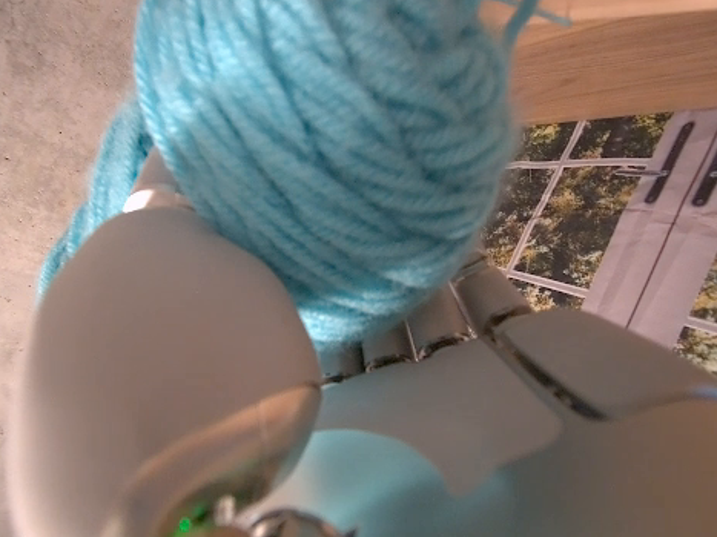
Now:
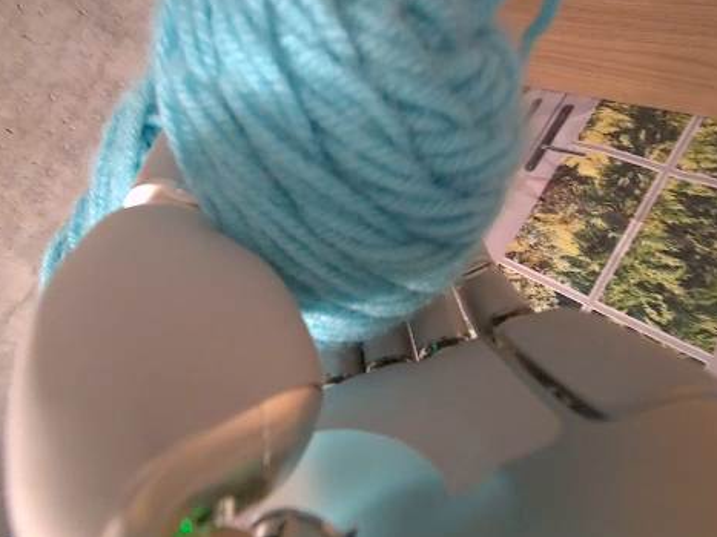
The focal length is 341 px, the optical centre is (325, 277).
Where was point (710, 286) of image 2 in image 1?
out of view
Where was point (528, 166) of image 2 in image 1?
[697, 200]
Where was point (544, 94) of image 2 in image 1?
[696, 115]
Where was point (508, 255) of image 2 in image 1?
[696, 313]
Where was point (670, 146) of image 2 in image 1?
out of view
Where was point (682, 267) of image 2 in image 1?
out of view
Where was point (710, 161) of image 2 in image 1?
out of view
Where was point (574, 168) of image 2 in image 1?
out of view
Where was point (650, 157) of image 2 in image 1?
out of view
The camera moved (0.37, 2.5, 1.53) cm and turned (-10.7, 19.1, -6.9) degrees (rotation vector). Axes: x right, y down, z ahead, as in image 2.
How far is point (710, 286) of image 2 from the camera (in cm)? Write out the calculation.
Same point in image 1: out of view, so can't triangulate
Depth: about 39.6 cm
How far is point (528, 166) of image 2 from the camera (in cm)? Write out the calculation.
Same point in image 1: (697, 200)
Lens distortion: small, but non-square pixels can throw off triangulation
Depth: about 52.7 cm
